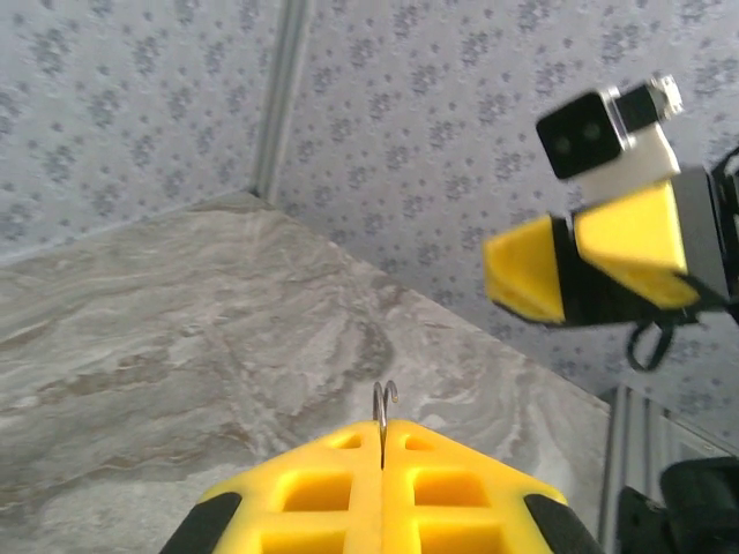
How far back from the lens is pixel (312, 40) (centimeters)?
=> About 75.6 cm from the camera.
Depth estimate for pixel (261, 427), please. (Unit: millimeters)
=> The depth is 452 mm.
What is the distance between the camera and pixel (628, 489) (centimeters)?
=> Around 52.1 cm.
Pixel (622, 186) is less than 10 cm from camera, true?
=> No
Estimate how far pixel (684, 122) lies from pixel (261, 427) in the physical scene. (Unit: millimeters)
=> Somewhere around 614 mm.
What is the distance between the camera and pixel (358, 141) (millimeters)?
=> Approximately 784 mm.
